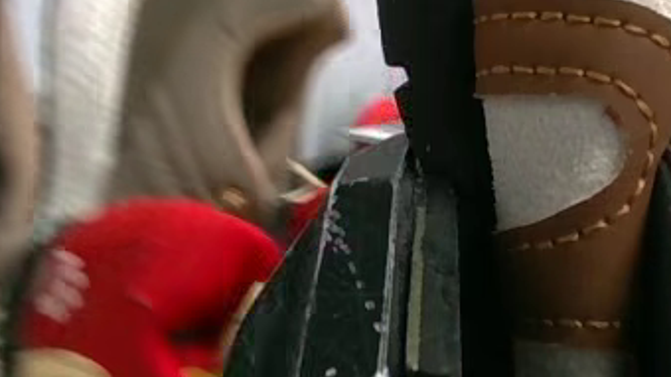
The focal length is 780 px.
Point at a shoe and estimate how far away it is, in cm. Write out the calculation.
Location: (188, 34)
Edge pixels: (43, 64), (312, 67)
Size in the image = sqrt((312 - 43)**2 + (67 - 64)**2) = 269 px
Actual size ~ 10.6 cm
Distance = focal length * actual size / size in the image = 780 * 10.6 / 269 = 30.7 cm
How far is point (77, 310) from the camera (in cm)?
19.5
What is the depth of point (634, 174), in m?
0.070
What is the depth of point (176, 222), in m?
0.206
